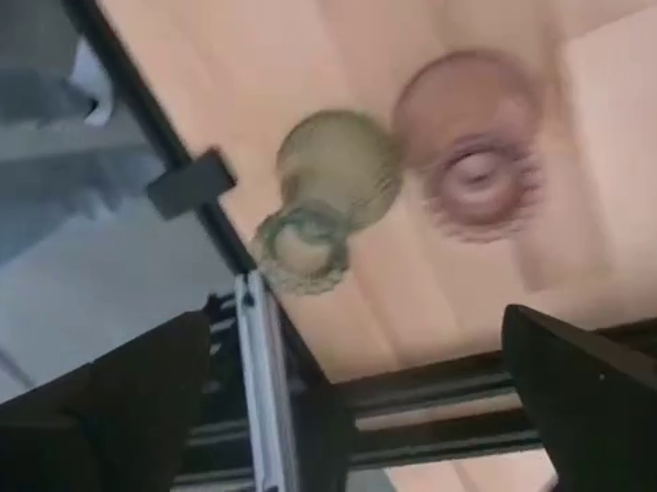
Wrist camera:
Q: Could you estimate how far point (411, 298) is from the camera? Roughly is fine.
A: 0.28 m
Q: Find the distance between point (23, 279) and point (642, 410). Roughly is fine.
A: 1.71 m
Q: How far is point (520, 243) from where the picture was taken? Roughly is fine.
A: 0.25 m
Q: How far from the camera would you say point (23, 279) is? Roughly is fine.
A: 1.42 m
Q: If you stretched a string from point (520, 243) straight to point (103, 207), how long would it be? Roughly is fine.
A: 0.69 m
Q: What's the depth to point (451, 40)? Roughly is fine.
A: 0.20 m
